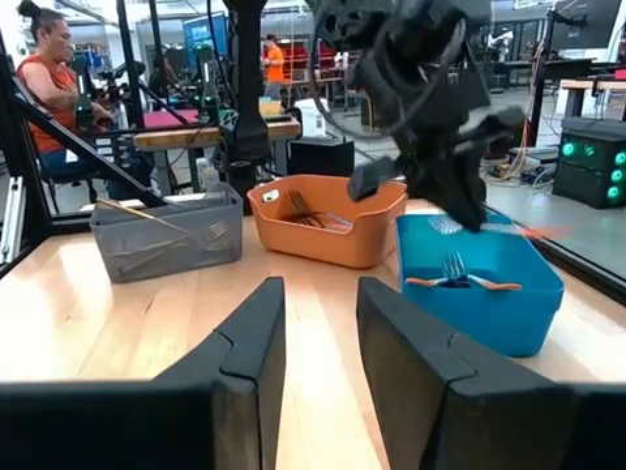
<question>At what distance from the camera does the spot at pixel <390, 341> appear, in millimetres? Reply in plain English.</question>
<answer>Measured from the camera, the spot at pixel <390, 341> is 83mm away.</answer>
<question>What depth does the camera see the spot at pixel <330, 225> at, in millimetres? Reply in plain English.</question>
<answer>In camera coordinates, the spot at pixel <330, 225> has a depth of 640mm.</answer>
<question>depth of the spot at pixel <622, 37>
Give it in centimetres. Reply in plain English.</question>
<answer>The spot at pixel <622, 37> is at a depth of 352.1cm.</answer>
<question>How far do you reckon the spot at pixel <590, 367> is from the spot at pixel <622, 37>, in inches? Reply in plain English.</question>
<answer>The direct distance between the spot at pixel <590, 367> and the spot at pixel <622, 37> works out to 165.4in.</answer>
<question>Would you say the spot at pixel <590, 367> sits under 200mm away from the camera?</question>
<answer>no</answer>
